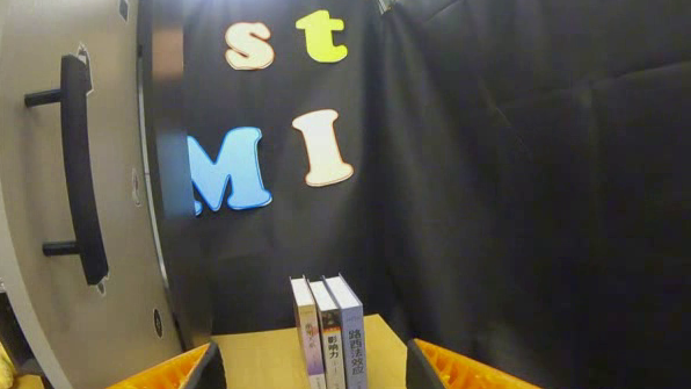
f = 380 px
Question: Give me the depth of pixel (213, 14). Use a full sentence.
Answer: In camera coordinates, pixel (213, 14) has a depth of 1208 mm.

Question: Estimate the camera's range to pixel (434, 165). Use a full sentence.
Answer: From the viewpoint of this photo, pixel (434, 165) is 1141 mm away.

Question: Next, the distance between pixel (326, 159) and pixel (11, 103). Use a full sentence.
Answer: Pixel (326, 159) and pixel (11, 103) are 1117 mm apart.

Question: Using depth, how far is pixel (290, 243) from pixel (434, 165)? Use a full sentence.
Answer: The vector from pixel (290, 243) to pixel (434, 165) has a length of 532 mm.

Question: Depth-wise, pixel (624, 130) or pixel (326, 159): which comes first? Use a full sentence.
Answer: In the comparison between pixel (624, 130) and pixel (326, 159), the closer to the camera is pixel (624, 130).

